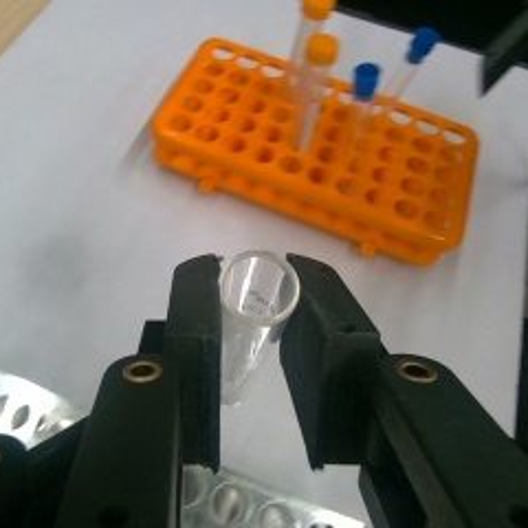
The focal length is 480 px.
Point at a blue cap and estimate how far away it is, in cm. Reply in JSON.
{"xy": [425, 38], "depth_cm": 31.3}
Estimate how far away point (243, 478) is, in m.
0.23
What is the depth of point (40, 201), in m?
0.38
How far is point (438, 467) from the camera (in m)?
0.05
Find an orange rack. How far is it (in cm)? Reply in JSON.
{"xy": [377, 183], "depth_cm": 35.2}
